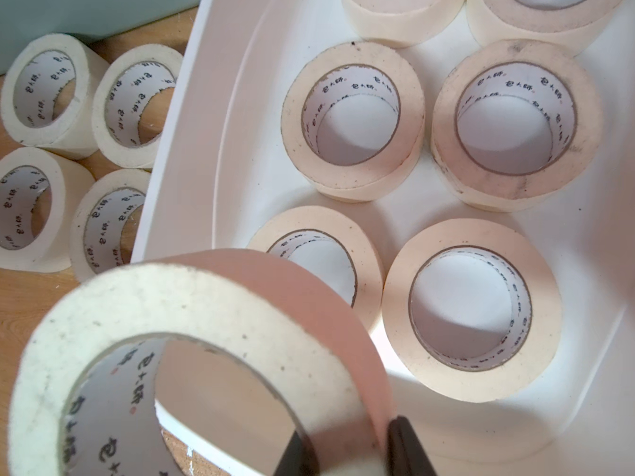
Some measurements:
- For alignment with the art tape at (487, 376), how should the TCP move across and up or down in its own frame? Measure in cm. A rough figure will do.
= 8 right / 6 down
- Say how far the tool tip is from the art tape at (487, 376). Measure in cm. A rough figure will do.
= 12
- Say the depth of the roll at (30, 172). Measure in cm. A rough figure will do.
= 31
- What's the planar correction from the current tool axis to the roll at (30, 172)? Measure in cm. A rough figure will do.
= 32 left / 2 up
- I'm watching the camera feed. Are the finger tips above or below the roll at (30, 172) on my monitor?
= below
